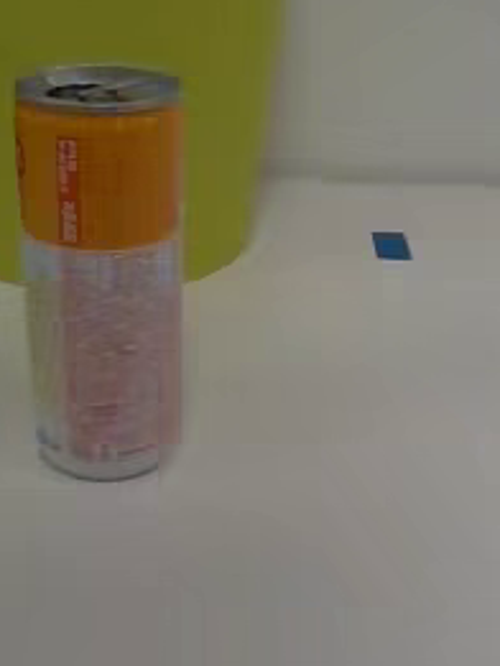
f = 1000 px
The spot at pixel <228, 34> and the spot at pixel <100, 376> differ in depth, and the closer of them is the spot at pixel <100, 376>.
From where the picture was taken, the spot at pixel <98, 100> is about 29.2 cm away.
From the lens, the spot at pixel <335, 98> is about 61.6 cm away.
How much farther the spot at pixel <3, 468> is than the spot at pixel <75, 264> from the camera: 5.0 cm.
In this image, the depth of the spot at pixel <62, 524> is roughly 33.2 cm.
